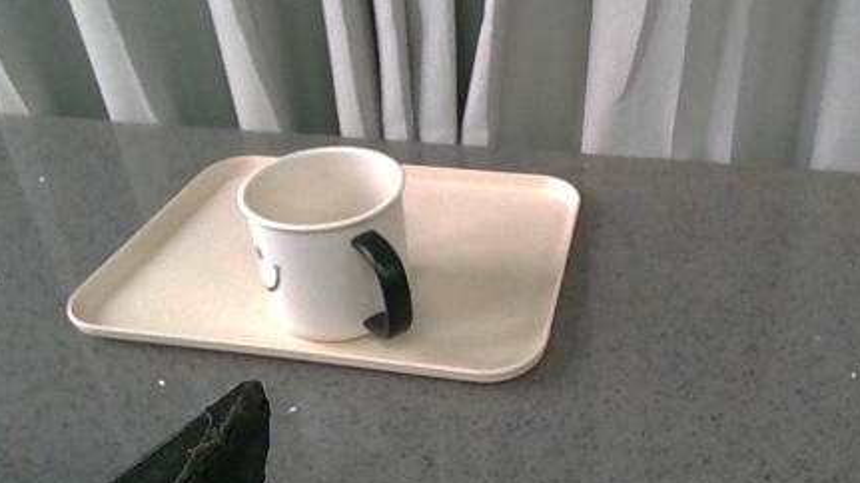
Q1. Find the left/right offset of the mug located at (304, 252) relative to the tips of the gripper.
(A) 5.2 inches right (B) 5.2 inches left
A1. B

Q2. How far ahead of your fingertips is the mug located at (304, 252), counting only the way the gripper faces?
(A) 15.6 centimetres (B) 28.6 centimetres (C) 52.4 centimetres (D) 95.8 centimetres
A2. B

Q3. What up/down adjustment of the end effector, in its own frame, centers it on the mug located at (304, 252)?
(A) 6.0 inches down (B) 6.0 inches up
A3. A

